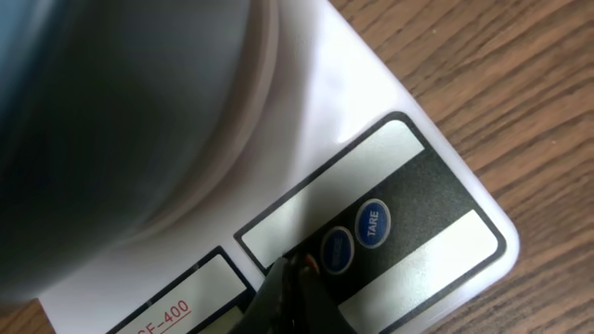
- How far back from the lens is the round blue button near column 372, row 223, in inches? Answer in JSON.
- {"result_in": 3.8}
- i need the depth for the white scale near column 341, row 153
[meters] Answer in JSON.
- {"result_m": 0.097}
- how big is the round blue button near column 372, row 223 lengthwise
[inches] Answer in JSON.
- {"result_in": 0.6}
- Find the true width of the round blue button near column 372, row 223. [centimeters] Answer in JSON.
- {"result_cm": 1.1}
